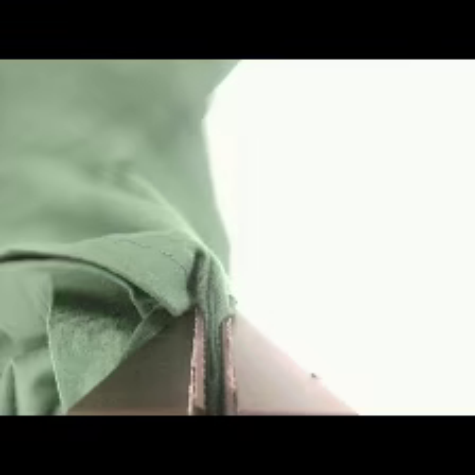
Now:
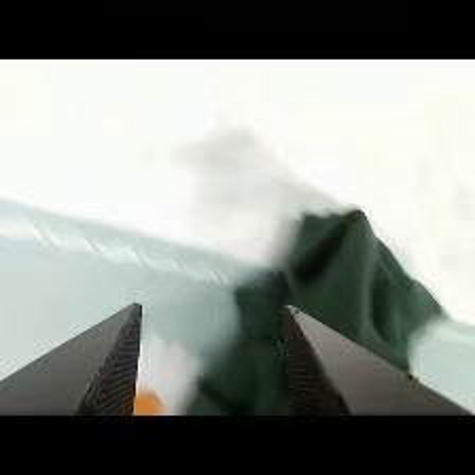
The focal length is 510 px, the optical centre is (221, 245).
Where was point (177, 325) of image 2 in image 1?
out of view
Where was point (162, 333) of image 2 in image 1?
out of view
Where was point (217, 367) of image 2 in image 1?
out of view
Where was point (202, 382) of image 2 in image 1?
out of view
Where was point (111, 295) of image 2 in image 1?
out of view
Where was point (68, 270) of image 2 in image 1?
out of view
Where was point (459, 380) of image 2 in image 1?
out of view
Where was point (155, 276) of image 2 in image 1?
out of view
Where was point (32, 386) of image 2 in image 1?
on the gripper
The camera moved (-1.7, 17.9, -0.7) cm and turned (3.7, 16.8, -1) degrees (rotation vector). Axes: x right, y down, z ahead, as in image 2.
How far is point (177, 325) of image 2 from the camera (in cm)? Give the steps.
Match in image 1: out of view, so can't triangulate
Depth by eye ≈ 37.6 cm
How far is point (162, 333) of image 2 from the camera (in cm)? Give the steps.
Match in image 1: out of view, so can't triangulate
Depth by eye ≈ 37.0 cm
